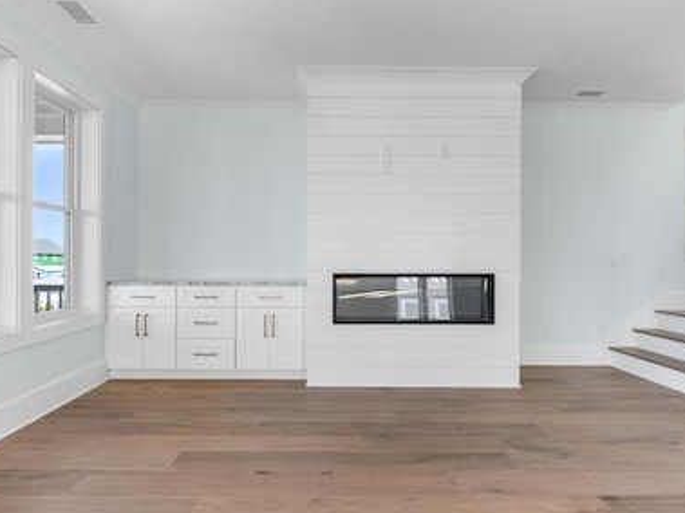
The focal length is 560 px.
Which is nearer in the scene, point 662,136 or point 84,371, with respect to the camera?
point 84,371

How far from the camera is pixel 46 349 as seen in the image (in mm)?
3804

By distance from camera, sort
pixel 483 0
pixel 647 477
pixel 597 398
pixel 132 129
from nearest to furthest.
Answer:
pixel 647 477 < pixel 483 0 < pixel 597 398 < pixel 132 129

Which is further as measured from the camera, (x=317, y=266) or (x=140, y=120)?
(x=140, y=120)

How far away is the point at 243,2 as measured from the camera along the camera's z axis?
11.2 feet

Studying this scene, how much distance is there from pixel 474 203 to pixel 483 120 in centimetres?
70

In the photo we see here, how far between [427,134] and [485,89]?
608mm

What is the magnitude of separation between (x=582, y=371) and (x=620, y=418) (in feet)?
5.45

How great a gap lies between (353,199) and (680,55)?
8.90ft

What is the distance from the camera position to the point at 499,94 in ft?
15.7

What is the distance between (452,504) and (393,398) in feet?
6.44

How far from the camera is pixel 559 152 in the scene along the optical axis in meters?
5.79

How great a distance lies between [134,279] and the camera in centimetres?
547

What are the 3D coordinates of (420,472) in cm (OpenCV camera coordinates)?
(38, 106, 277)

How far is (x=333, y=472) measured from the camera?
9.03 feet

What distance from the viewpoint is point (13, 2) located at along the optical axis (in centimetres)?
327

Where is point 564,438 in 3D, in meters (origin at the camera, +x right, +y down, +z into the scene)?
(1.31, 1.07, 3.36)

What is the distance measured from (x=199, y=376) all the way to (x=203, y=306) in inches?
25.6

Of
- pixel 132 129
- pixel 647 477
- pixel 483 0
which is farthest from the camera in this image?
pixel 132 129

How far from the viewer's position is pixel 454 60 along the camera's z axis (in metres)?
4.44

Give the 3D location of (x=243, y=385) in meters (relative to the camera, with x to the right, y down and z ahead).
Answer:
(-0.85, 1.10, 4.74)

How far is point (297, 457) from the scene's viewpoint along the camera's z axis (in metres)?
2.96

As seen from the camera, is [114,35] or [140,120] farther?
[140,120]
